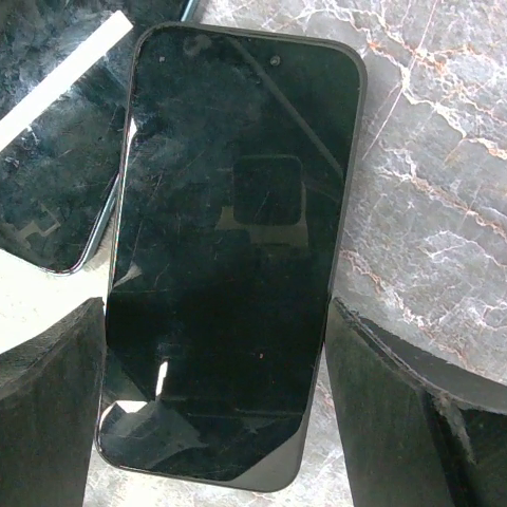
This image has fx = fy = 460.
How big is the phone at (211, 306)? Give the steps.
True span ≈ 15.0 cm
Endpoints: (184, 478), (255, 33)
Span in pixels = √((255 - 184)² + (478 - 33)²) = 451 px
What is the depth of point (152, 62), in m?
0.140
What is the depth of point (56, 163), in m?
0.159
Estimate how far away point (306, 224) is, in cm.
14.3
